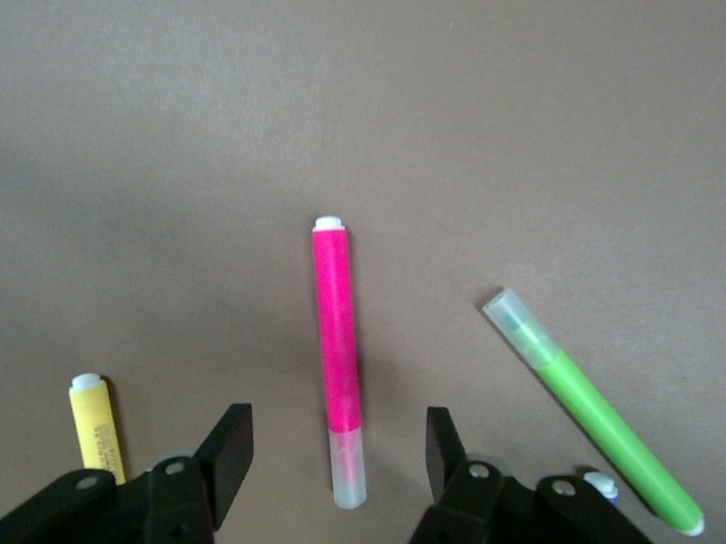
Operator: depth of the yellow pen at [96, 425]
Give it in centimetres. No need to be exact. Just the number.
Robot: 21
Operator: Please give distance of the spot at pixel [402, 183] from the yellow pen at [96, 425]. Give it in centimetres. No need to be exact. Just the number.
Robot: 19
Operator: whether the green pen at [596, 425] is farther from the viewer than the spot at pixel [168, 271]
(yes/no)
Robot: no
Operator: how far is the green pen at [596, 425] from the spot at pixel [314, 249] in real life
Give it in centimetres. No need to be exact. Just the number.
Robot: 14
Operator: does the spot at pixel [225, 243] sit further than 50cm away from the lens
(yes/no)
Robot: no
Operator: In the actual world, the spot at pixel [57, 185] is how far from the spot at pixel [199, 251] in centimetres? No need to be exact. Just the number.
Robot: 8
Operator: How far off is the spot at pixel [168, 271] from the spot at pixel [702, 207] in centimetres? No need to be exact. Just the number.
Robot: 25
